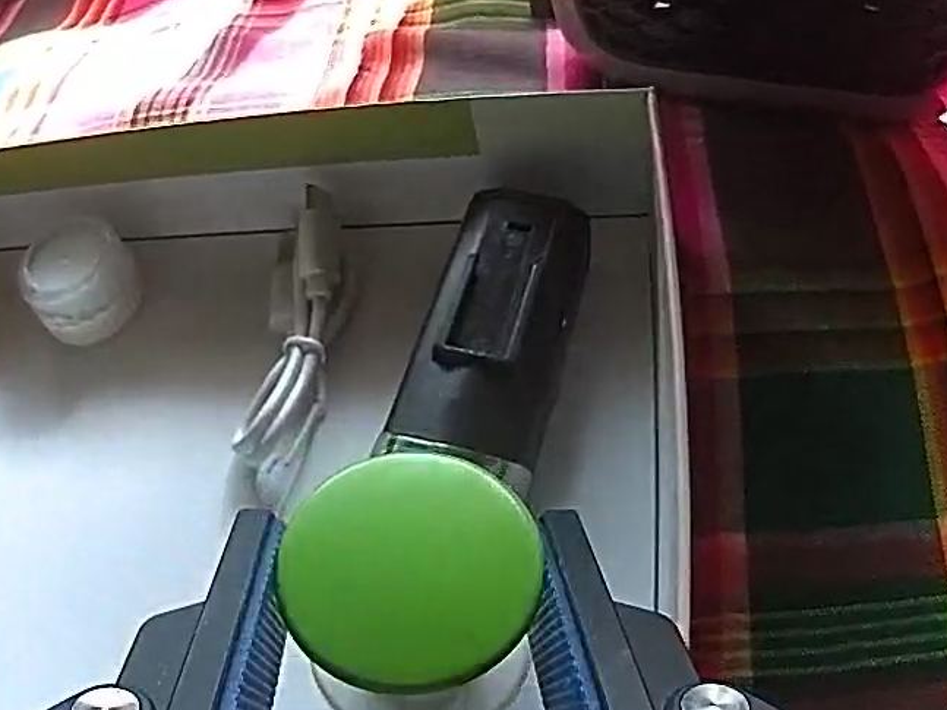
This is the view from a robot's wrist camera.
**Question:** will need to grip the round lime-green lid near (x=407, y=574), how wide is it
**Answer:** Roughly 3.2 cm.

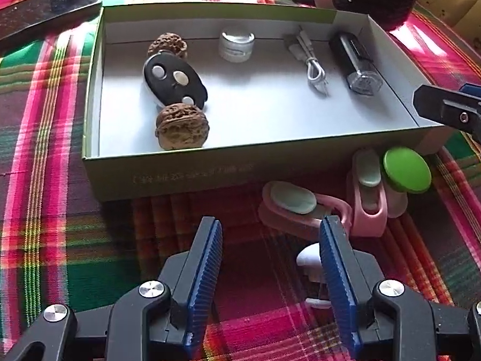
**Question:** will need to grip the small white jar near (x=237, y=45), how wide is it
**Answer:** Roughly 2.6 cm.

